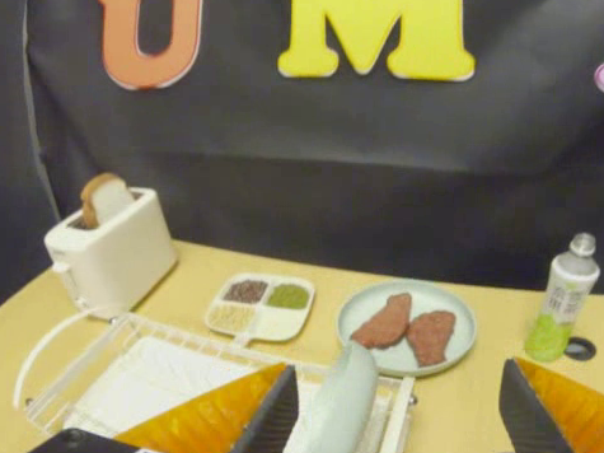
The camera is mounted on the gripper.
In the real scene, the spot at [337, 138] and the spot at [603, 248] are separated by 59 cm, point to point.
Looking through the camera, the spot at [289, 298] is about 68 cm away.
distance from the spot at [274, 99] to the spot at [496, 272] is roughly 60 cm
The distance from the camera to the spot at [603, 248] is 65 cm.
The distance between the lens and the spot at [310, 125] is 76 cm.
